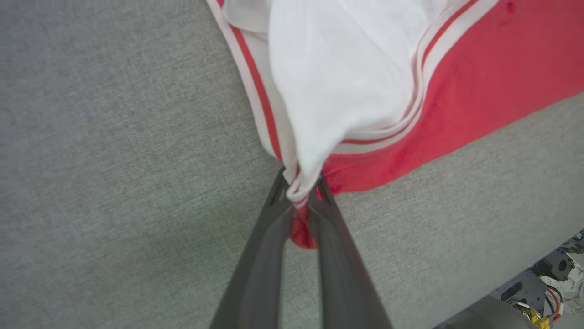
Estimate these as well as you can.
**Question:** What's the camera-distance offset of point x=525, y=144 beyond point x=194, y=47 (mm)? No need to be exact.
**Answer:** 38mm

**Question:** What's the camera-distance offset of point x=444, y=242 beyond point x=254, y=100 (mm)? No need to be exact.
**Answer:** 34mm

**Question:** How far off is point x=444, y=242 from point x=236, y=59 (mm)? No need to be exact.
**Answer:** 171mm

